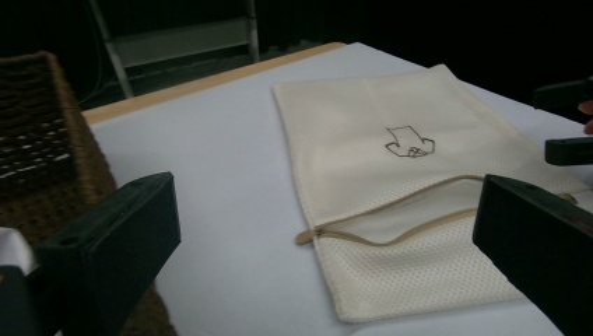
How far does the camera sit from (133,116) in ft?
1.412

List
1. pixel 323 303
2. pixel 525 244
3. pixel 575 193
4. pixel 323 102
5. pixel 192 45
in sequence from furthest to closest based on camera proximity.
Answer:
pixel 192 45 > pixel 323 102 > pixel 575 193 > pixel 323 303 > pixel 525 244

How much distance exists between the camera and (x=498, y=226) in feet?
0.265

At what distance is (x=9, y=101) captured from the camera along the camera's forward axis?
0.916 feet

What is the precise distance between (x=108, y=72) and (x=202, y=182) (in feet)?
4.966

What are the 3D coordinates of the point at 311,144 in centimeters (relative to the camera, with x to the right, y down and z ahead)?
(1.8, -2.9, 37.3)

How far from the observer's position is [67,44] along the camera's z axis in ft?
4.444

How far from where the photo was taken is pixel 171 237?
84mm

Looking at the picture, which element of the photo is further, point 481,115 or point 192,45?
point 192,45

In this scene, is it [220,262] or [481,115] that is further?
[481,115]

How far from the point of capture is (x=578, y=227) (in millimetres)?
61

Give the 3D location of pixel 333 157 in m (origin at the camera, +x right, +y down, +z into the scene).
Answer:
(0.044, -0.013, 0.361)

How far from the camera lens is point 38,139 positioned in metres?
0.306

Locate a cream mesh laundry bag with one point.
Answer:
[399, 182]

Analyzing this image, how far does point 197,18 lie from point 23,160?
155.7 cm

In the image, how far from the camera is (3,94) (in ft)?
0.900

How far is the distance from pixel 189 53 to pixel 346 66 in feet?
4.474

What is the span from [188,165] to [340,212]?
0.184 m
